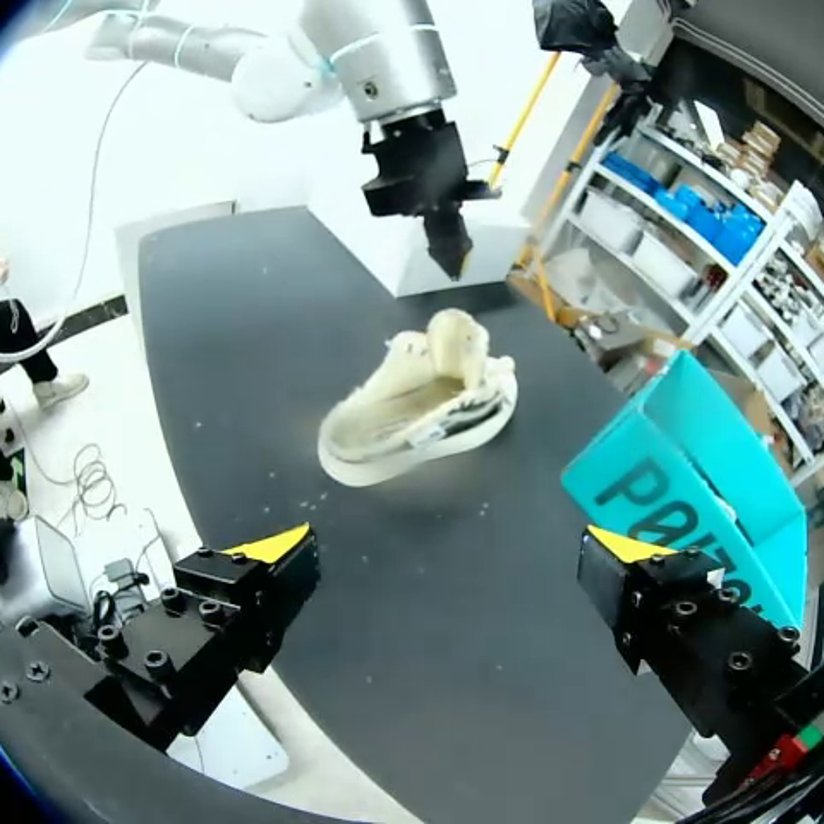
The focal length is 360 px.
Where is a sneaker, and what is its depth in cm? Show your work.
Pixel: (442, 421)
Opposite edges: (386, 355), (441, 457)
Size in pixels = √((441 − 386)² + (457 − 355)²) = 116 px
Actual size ≈ 12.6 cm
Depth = focal length × actual size / size in pixels = 360 × 12.6 / 116 = 39.1 cm
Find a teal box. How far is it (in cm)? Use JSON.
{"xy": [678, 455], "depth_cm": 31.7}
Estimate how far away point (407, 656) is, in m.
0.259
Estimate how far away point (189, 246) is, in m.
0.477
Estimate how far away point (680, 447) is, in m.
0.561
